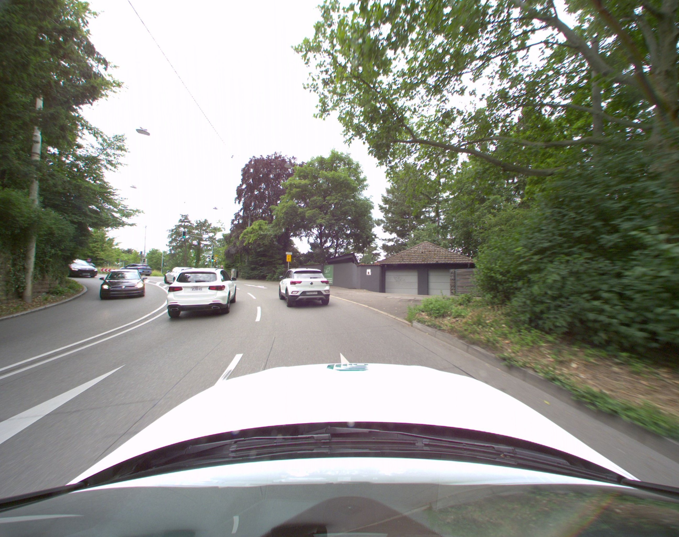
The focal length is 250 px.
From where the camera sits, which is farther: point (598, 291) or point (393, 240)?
point (393, 240)

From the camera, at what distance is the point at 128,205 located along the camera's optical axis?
17.6m

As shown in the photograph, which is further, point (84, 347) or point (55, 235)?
point (55, 235)

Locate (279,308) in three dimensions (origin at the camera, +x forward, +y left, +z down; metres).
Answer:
(9.85, 2.53, 1.59)

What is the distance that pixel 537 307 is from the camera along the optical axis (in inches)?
167

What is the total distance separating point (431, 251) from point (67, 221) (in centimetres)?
2169

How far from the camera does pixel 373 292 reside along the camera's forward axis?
1748 cm

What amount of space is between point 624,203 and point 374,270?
15891mm

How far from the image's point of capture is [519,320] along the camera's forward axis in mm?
4878

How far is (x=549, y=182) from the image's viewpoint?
4.12m

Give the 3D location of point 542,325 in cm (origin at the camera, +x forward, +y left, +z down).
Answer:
(444, -347, 100)

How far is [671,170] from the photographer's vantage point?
2.92 metres

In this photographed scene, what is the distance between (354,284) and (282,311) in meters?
11.9

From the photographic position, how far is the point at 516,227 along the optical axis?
4501mm

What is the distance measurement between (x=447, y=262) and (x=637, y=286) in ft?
51.8

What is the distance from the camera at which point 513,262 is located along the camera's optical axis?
4.91 m

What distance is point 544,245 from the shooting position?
13.7 ft

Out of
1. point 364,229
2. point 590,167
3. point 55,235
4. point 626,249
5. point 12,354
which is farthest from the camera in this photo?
point 364,229

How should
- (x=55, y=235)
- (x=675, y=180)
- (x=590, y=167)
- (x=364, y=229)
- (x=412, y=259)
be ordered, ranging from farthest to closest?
1. (x=364, y=229)
2. (x=412, y=259)
3. (x=55, y=235)
4. (x=590, y=167)
5. (x=675, y=180)

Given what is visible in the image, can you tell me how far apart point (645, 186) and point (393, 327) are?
489 cm

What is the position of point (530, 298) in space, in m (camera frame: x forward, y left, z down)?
(4.40, -3.22, 0.53)

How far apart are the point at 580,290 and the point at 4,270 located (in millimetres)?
17158

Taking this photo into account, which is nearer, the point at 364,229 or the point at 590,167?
the point at 590,167
